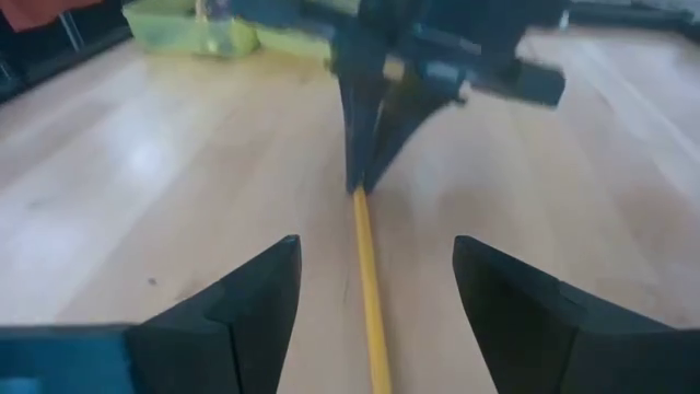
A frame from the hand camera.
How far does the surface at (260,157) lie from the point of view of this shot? 257 mm
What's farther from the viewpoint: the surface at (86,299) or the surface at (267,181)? the surface at (267,181)
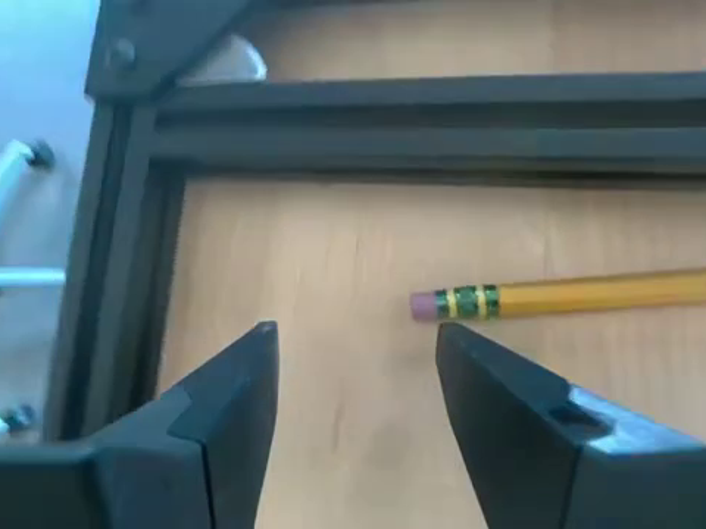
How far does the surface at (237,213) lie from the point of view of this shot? 136 mm
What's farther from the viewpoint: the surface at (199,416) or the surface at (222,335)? the surface at (222,335)
